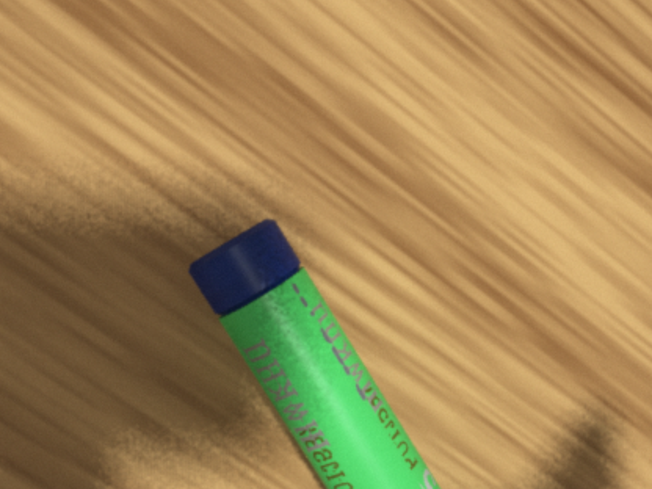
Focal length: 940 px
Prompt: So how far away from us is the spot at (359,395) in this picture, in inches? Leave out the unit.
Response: 6.6

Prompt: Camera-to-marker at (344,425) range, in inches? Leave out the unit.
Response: 6.5

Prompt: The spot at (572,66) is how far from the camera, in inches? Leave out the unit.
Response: 7.4

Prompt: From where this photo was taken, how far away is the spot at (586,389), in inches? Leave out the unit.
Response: 7.4

